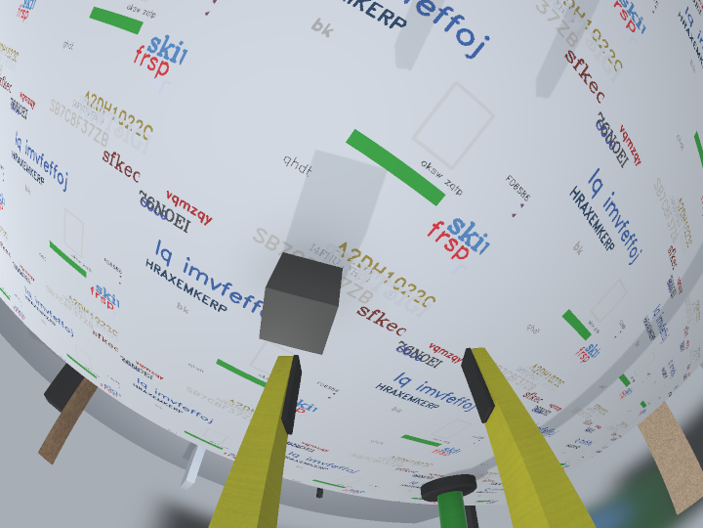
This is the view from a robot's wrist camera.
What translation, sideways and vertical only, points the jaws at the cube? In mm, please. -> 36 left; 4 up
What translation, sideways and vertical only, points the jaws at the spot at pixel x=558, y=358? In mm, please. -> 171 right; 85 down
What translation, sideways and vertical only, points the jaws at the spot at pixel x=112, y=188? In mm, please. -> 167 left; 61 up
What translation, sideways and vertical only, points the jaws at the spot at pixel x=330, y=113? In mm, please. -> 22 left; 88 up
